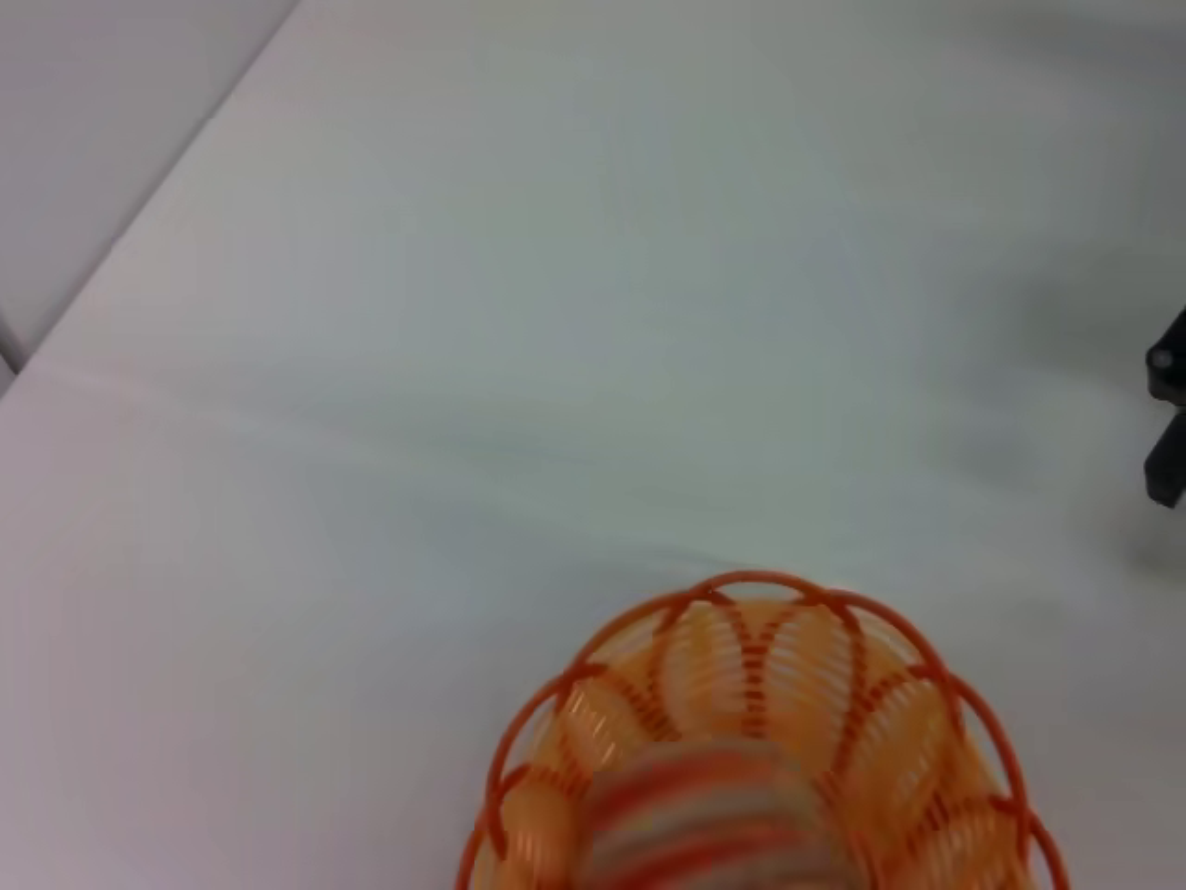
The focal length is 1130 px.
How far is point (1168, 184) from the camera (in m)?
0.43
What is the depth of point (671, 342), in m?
0.40
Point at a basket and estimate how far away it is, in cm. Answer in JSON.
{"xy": [821, 672], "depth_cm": 28.9}
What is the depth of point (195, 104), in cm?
47.8
